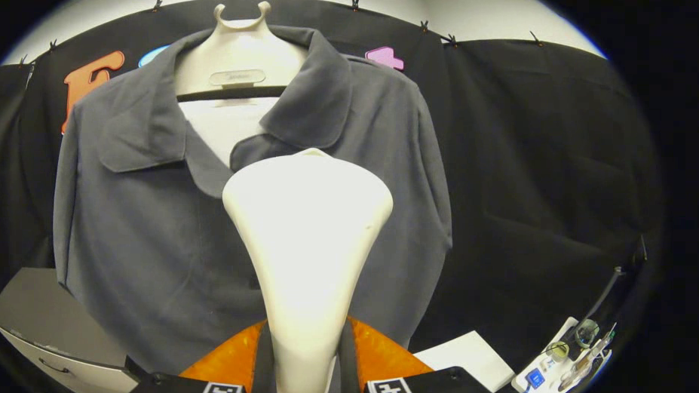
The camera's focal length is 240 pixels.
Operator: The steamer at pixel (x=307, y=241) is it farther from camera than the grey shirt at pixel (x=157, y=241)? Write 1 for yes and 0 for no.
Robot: 0
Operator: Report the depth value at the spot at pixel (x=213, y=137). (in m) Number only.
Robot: 0.187
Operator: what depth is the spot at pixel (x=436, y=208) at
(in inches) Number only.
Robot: 11.2
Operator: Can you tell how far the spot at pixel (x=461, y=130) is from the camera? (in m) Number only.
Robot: 1.057
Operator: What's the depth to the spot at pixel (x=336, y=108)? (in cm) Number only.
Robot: 22.6
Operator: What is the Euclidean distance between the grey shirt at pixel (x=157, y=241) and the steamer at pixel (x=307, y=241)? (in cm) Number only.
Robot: 16.9
